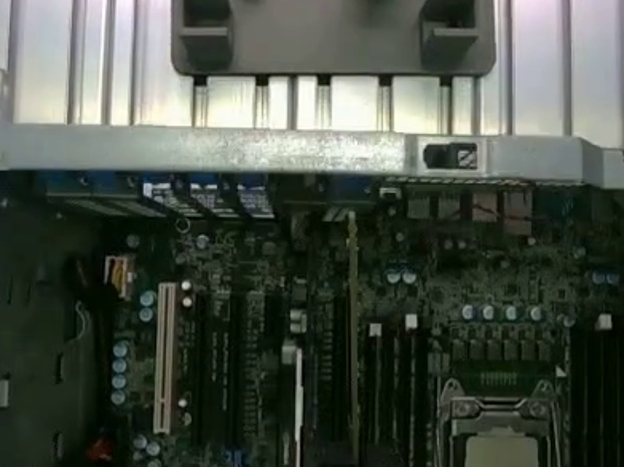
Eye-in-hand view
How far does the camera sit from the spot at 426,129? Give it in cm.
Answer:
40.5 centimeters
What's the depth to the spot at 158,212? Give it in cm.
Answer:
34.5 centimeters
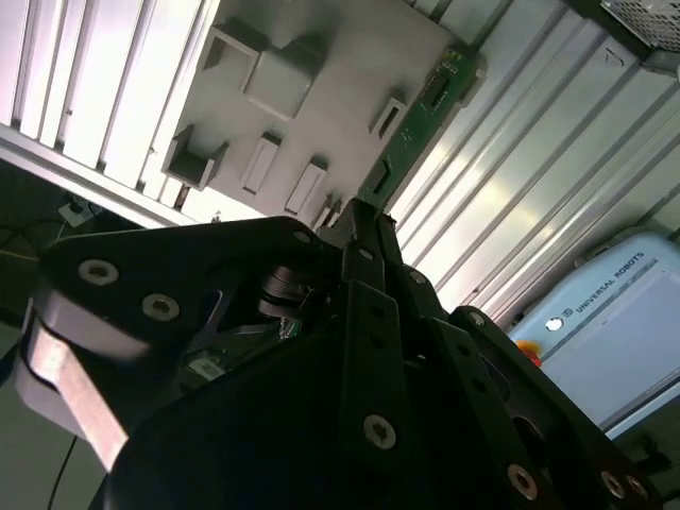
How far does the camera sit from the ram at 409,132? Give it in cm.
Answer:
16.4 centimeters
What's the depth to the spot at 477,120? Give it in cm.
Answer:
36.5 centimeters
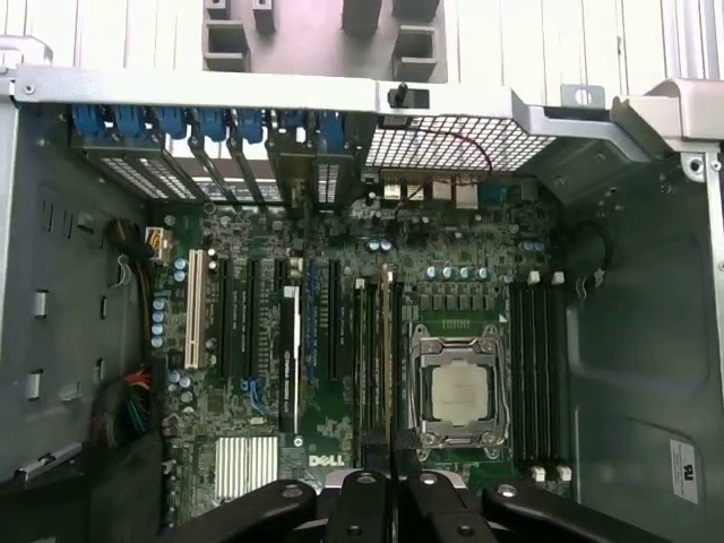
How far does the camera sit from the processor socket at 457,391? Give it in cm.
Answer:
33.9 centimeters
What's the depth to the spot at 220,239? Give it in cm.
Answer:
34.2 centimeters
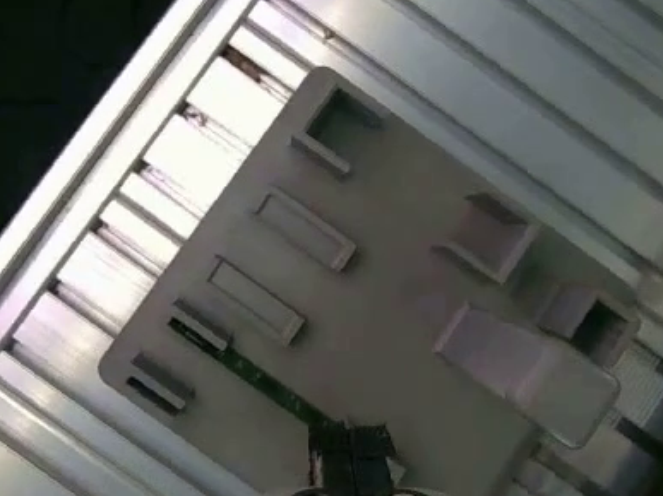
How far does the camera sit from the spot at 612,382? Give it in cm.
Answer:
23.6 centimeters
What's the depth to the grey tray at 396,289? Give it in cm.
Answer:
36.8 centimeters
